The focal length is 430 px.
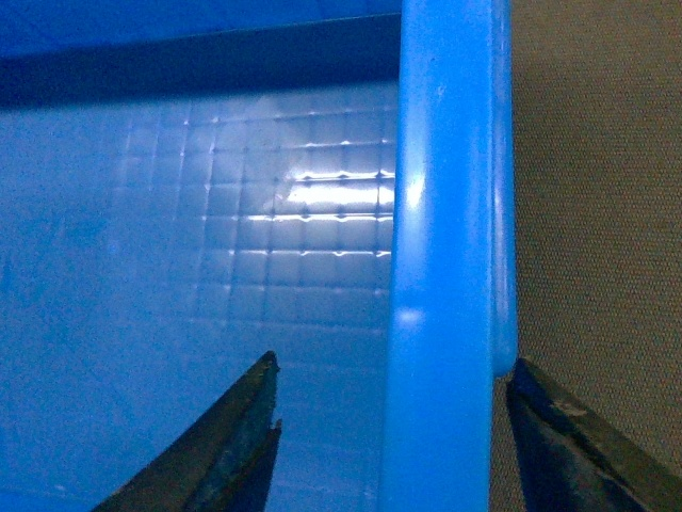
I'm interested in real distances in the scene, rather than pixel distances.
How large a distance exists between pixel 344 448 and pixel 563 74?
0.786 ft

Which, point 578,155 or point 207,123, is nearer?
point 578,155

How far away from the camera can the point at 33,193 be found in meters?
0.282

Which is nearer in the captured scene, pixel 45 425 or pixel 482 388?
pixel 482 388

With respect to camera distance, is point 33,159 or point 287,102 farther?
point 33,159

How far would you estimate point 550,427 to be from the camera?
76 millimetres

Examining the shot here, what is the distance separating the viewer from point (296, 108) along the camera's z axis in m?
0.256

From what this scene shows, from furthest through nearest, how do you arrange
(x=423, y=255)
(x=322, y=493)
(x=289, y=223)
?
1. (x=289, y=223)
2. (x=322, y=493)
3. (x=423, y=255)

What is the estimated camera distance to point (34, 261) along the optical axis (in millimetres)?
272

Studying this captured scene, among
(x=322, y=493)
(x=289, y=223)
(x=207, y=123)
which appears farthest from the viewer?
(x=207, y=123)

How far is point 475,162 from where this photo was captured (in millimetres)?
68

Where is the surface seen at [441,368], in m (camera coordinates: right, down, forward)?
(0.015, 0.017, 0.070)

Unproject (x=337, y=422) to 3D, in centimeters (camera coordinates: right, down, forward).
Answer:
(-0.6, 8.1, 21.7)

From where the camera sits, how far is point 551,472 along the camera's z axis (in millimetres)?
75

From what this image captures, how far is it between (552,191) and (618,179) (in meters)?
0.034

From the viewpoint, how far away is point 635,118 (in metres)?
0.229

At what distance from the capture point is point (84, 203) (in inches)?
10.71

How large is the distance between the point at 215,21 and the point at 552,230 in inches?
9.33

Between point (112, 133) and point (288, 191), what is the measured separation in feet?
0.431

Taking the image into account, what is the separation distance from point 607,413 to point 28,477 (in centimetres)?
31.7

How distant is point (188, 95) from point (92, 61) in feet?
0.269

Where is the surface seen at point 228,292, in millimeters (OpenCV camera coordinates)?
(-68, 16, 240)

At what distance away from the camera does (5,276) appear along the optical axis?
0.900 feet
